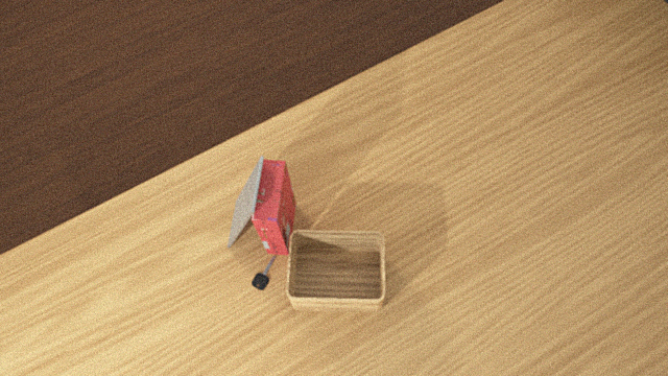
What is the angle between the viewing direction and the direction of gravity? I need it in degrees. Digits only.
25

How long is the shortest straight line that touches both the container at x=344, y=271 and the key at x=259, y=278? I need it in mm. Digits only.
30

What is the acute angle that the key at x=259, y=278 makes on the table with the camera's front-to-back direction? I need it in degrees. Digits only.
31

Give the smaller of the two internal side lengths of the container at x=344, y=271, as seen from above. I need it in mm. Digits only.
93

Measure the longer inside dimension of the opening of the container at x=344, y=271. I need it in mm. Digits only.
127

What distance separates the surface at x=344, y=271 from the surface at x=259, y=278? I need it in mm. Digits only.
129

